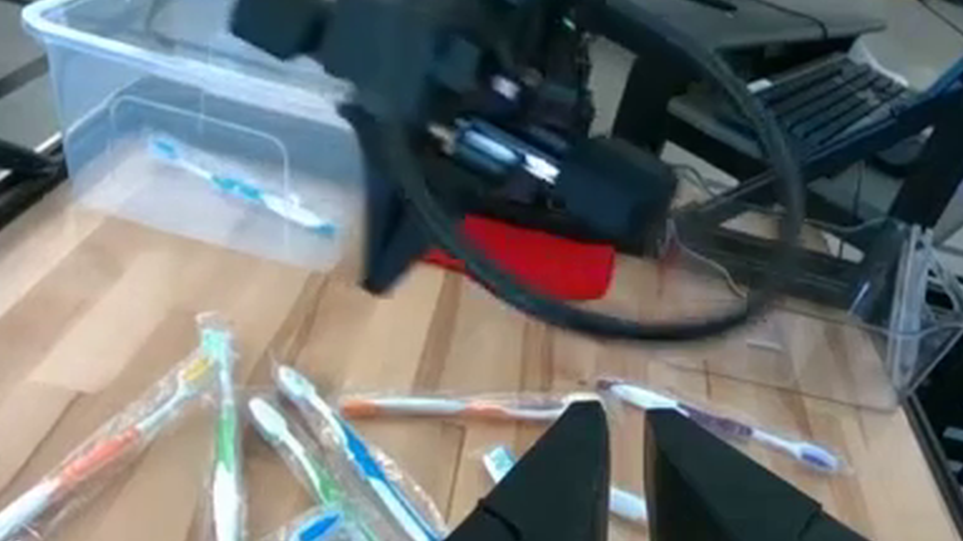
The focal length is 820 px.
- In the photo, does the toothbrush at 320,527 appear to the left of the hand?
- yes
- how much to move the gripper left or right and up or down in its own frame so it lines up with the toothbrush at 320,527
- 13.4 cm to the left and 20.7 cm down
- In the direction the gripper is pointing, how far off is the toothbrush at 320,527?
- 26.7 cm
